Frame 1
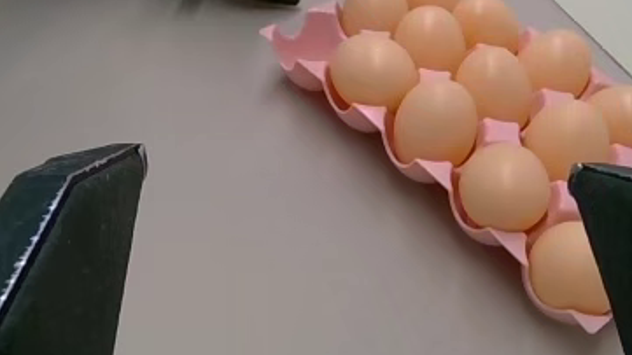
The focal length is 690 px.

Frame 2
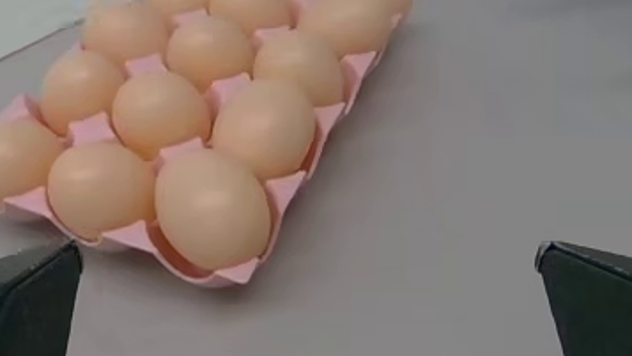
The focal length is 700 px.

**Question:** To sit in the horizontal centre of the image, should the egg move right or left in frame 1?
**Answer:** left

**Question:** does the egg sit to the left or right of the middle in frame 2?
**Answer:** left

